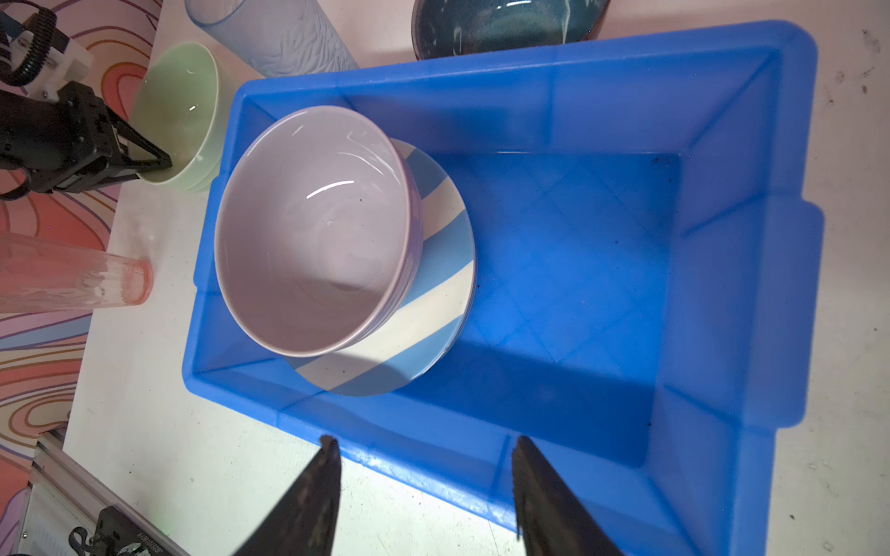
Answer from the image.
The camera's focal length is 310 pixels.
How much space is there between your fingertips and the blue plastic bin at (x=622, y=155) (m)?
approx. 0.251 metres
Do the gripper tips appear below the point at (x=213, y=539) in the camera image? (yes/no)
no
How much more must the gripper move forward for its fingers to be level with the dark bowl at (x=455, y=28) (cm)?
approx. 27.2 centimetres
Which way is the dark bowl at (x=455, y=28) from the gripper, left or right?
right
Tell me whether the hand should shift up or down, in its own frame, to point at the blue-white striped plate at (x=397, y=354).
down
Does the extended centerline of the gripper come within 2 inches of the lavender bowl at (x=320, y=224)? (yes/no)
no
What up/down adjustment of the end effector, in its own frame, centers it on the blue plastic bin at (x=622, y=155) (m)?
up: 0.058 metres
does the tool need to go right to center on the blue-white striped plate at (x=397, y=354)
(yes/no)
no
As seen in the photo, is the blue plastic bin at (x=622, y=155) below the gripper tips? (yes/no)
no
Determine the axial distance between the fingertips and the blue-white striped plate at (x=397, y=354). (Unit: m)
approx. 0.132 metres
